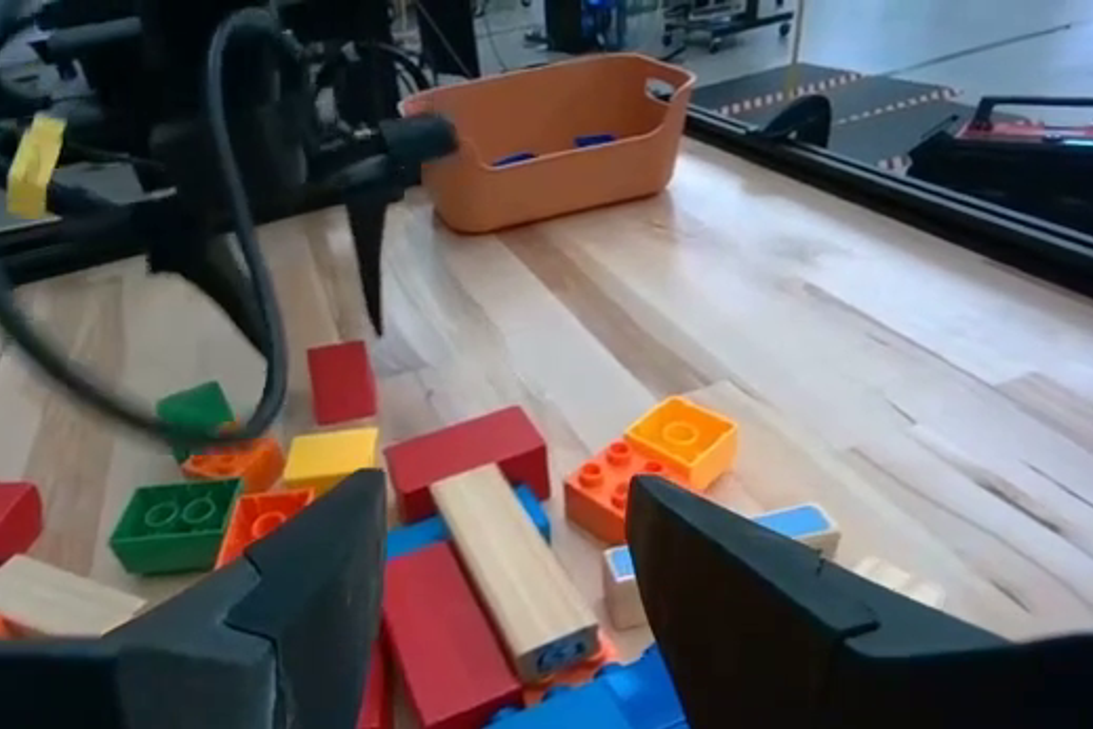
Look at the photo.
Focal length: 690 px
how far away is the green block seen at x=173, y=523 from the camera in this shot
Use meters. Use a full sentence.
From the lens, the green block seen at x=173, y=523 is about 0.275 m away.
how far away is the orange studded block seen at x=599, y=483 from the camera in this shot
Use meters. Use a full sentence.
From the lens, the orange studded block seen at x=599, y=483 is about 0.258 m away.
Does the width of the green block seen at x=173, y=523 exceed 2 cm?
Yes.
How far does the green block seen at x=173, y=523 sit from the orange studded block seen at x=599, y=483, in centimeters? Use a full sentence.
The orange studded block seen at x=599, y=483 and the green block seen at x=173, y=523 sit about 17.0 cm from each other.
